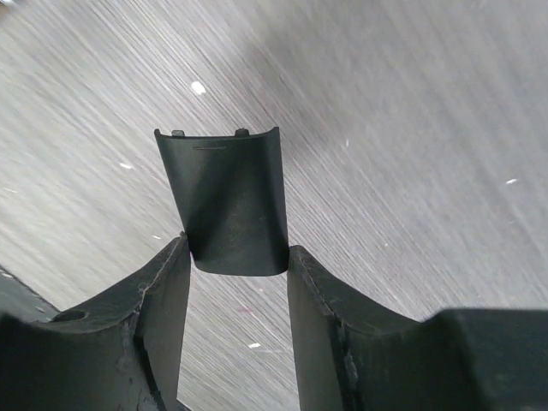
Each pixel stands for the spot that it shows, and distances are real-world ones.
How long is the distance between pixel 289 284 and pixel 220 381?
196 millimetres

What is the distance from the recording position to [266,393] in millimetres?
299

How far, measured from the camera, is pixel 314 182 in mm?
211

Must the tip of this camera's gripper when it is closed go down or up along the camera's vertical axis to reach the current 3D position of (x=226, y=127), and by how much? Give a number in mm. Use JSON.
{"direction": "up", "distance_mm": 59}

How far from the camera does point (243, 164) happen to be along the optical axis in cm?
11.4

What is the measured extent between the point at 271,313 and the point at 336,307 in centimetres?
18.6

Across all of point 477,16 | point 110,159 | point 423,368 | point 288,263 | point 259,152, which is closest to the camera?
point 423,368

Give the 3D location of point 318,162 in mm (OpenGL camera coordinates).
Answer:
(24, 24, -205)

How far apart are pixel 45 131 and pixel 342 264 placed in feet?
0.630

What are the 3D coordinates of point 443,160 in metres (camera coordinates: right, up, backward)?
(0.090, 0.024, -0.204)

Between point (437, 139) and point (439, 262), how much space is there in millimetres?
80

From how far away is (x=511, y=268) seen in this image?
237 millimetres

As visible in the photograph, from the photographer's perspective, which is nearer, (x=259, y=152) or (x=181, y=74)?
(x=259, y=152)

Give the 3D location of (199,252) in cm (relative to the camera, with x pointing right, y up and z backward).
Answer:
(-2.9, -1.8, -14.1)

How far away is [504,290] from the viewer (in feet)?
0.806

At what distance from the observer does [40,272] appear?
24.4 cm

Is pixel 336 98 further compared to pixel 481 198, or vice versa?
pixel 481 198

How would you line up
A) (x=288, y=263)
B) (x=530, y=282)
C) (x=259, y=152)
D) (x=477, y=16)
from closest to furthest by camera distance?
(x=259, y=152)
(x=288, y=263)
(x=477, y=16)
(x=530, y=282)

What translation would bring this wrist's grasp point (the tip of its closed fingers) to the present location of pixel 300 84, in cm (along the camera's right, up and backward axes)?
(2.7, 7.8, -3.7)

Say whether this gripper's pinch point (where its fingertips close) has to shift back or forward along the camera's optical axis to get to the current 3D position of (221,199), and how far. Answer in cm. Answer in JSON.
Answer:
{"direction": "back", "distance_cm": 2.6}

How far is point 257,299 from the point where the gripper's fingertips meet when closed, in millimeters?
113

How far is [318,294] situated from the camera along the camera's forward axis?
0.090m

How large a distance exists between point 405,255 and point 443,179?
0.053m

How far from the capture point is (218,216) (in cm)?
12.8

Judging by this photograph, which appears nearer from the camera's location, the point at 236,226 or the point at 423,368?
the point at 423,368

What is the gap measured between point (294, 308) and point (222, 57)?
124 mm

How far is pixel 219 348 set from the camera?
0.904 feet
